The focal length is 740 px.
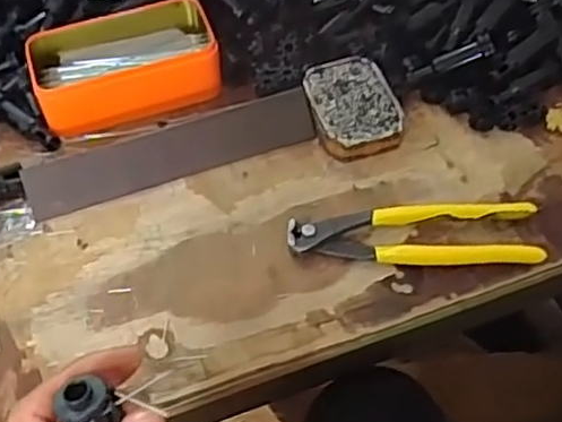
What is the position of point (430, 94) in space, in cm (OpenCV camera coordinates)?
(11.3, -8.8, 57.4)

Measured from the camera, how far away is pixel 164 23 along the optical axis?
61.7 centimetres

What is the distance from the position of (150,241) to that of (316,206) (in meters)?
0.121

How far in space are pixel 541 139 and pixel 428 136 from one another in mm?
81

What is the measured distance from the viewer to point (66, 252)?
0.512 metres

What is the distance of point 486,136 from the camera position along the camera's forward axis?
56.3 centimetres

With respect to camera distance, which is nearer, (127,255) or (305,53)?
(127,255)

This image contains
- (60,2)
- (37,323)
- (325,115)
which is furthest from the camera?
(60,2)

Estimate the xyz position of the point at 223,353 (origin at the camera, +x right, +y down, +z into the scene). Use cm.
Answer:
(-3.7, 9.0, 45.7)

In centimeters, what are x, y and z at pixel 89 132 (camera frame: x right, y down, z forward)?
(-15.1, -6.1, 57.9)

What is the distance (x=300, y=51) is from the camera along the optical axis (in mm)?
604

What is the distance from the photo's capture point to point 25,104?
58.0 centimetres

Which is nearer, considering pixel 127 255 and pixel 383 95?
pixel 127 255

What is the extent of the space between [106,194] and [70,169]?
31 mm

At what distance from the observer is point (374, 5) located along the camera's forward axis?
624 mm

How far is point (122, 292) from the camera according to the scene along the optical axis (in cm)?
49.1

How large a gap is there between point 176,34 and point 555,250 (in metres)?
0.344

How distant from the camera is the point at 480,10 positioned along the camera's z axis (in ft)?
1.964

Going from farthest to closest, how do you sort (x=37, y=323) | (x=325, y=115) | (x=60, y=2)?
(x=60, y=2), (x=325, y=115), (x=37, y=323)

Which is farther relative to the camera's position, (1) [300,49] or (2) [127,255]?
(1) [300,49]

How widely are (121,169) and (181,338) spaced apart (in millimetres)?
142

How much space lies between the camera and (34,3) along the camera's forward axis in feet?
2.064

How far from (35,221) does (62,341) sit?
104 mm
